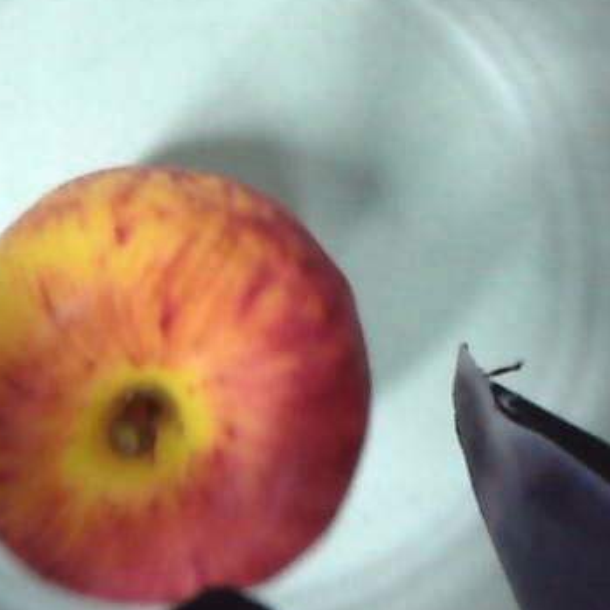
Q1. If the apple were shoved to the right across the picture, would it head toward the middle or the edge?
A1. the middle

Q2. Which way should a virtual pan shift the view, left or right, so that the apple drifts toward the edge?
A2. right

